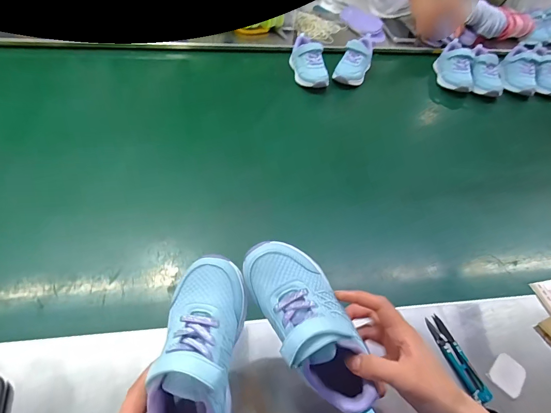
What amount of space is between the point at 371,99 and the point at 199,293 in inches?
27.89

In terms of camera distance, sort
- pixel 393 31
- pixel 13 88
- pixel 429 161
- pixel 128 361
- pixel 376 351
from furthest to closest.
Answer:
pixel 393 31 > pixel 13 88 > pixel 429 161 > pixel 128 361 > pixel 376 351

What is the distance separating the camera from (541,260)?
1.831 feet

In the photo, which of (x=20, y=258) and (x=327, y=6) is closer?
(x=20, y=258)

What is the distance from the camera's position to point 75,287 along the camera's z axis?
469 millimetres

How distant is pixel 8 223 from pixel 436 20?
134.3 cm

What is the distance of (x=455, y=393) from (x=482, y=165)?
1.907 feet

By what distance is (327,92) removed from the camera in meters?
0.841

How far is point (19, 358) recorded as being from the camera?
0.391 meters

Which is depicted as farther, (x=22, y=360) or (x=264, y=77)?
(x=264, y=77)

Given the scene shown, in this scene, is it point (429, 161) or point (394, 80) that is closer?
point (429, 161)

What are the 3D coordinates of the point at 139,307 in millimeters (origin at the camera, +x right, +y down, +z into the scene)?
(-187, 139, 452)

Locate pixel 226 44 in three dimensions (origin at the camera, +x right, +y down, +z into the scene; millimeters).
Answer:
(-146, -482, 976)

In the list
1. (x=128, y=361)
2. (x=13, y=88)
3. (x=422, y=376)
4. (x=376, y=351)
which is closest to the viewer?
(x=422, y=376)

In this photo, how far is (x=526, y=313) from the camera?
46.5 cm

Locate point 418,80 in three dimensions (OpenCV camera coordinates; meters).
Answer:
(0.393, -0.346, 0.902)

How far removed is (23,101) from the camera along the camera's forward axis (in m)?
0.780

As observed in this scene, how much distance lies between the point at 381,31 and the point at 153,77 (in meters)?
0.689

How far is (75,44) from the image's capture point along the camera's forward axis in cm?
93.3

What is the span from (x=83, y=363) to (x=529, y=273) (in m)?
0.663

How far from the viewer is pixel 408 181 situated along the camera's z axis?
0.734 metres

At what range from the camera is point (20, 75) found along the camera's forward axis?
0.849 m

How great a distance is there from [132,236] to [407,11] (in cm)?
106.1
